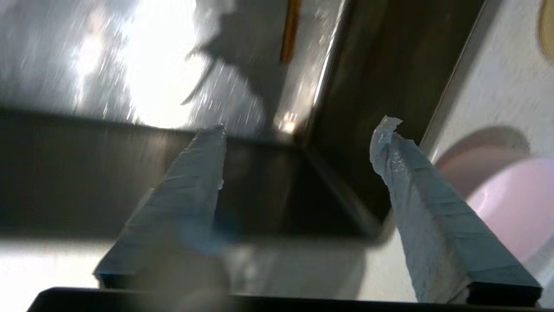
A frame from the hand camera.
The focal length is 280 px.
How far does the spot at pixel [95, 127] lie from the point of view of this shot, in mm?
346 millimetres
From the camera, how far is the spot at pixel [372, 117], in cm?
33.0 centimetres
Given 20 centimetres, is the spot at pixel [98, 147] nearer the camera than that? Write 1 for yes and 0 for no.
0
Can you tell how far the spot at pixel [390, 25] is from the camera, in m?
0.304 metres
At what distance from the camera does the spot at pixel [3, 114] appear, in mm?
319 millimetres
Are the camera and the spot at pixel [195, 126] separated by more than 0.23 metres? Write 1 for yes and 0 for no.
1
